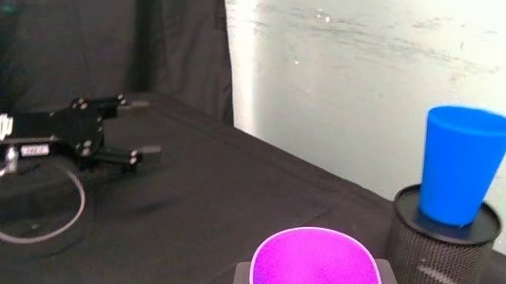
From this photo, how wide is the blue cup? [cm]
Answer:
5.2
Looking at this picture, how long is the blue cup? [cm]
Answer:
9.6
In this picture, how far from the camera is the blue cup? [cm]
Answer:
25.5
